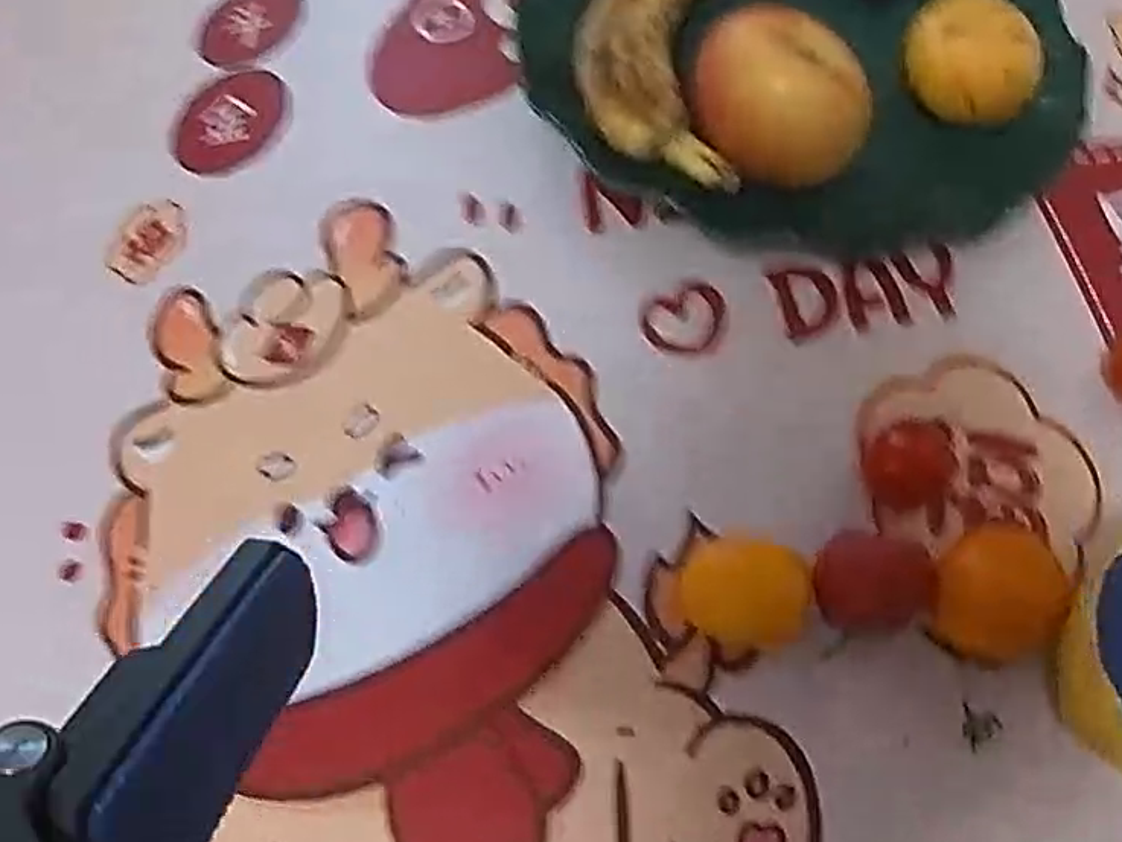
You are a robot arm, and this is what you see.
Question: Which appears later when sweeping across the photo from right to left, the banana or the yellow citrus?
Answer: the banana

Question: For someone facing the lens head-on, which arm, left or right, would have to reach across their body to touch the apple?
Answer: right

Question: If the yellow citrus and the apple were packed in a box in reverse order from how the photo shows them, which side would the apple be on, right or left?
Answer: right

